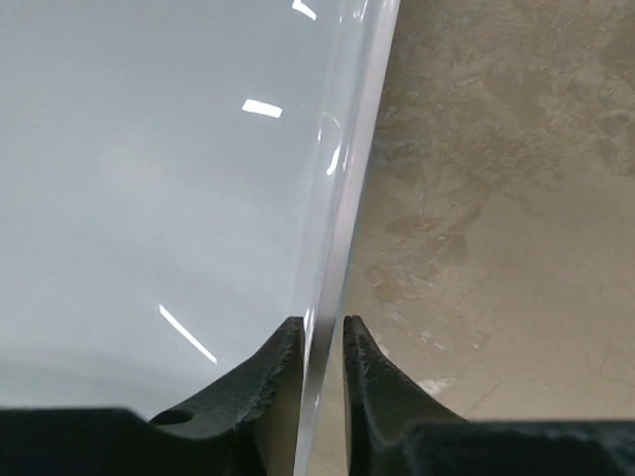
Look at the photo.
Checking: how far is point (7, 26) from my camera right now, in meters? It's 0.244 meters away.
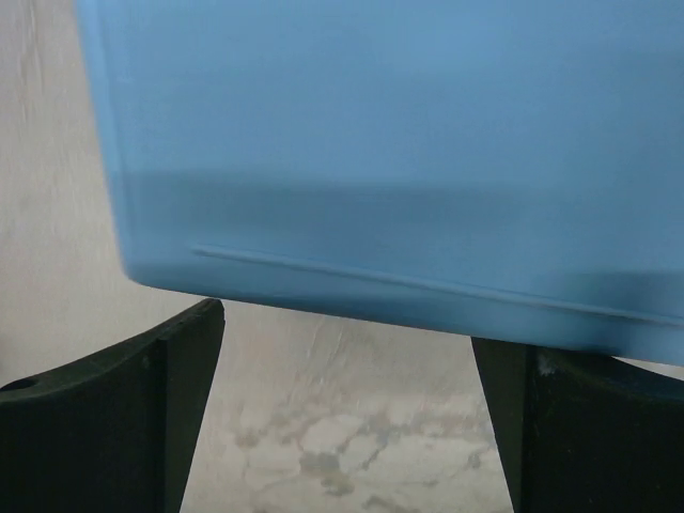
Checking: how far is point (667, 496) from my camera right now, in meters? It's 0.062 meters away.
